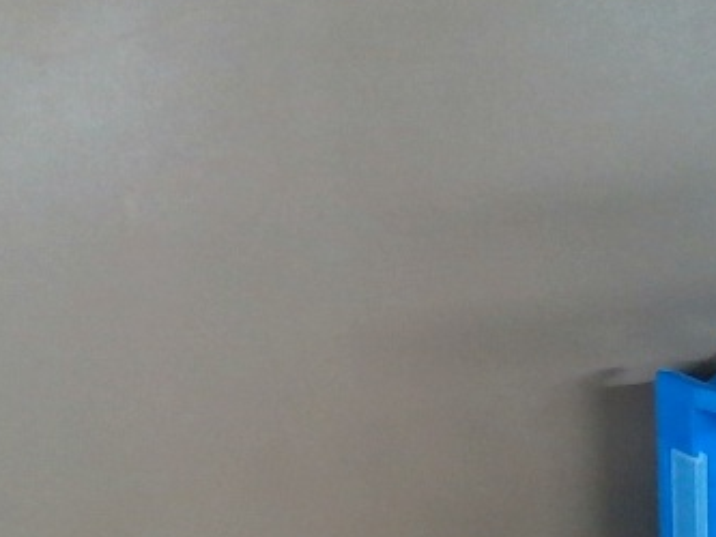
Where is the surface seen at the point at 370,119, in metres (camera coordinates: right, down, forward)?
(0.007, -0.100, 0.566)

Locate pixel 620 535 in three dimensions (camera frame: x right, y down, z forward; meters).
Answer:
(0.188, 0.194, 0.617)

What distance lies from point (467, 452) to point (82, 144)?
347 millimetres

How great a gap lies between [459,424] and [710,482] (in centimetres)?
16.2

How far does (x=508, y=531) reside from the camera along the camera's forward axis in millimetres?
613

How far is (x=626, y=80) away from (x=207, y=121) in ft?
0.91

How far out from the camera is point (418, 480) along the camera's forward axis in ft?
1.98

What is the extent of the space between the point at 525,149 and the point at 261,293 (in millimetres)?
203

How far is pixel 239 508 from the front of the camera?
23.75 inches

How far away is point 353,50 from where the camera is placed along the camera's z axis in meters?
0.56

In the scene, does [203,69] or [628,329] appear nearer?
[203,69]

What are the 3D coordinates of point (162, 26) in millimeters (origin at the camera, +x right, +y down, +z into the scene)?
(-131, -162, 551)

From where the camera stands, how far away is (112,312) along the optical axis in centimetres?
57.8

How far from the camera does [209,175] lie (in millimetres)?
567

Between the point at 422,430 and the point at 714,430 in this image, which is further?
the point at 422,430

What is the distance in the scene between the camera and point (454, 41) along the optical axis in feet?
1.84

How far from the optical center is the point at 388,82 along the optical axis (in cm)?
56.3

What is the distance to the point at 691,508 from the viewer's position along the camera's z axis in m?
0.56

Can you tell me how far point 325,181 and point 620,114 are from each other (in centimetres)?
19.9
